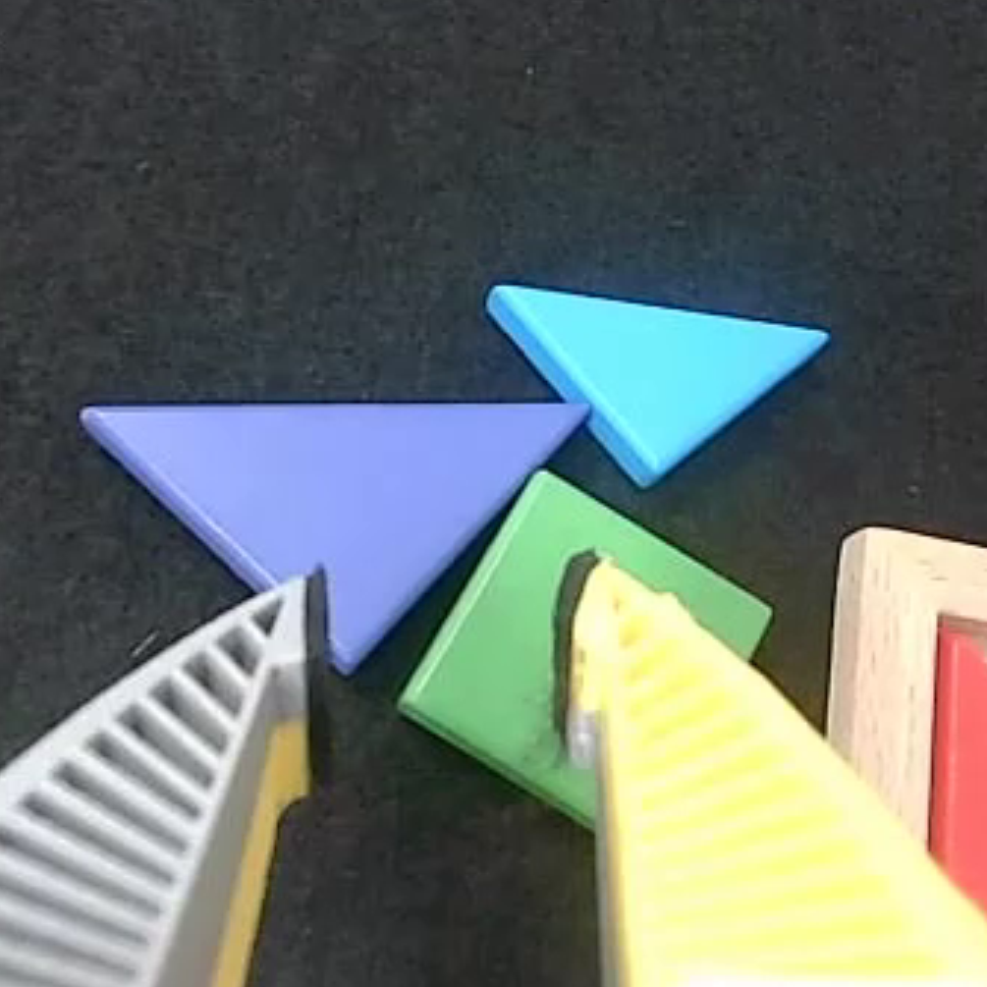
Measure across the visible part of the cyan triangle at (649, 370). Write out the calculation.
True size ≈ 2.5 cm
Opposite edges: (634, 481), (659, 309)
Apparent size = √((659 - 634)² + (481 - 309)²) = 174 px
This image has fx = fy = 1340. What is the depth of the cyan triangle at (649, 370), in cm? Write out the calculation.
Distance = focal length × true size / apparent size = 1340 × 2.5 / 174 = 19.3 cm
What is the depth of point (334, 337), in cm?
18.6
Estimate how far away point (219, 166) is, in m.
0.194
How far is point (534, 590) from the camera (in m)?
0.166
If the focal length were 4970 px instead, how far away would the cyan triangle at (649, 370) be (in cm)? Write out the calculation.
Distance = focal length × true size / apparent size = 4970 × 2.5 / 174 = 71.4 cm
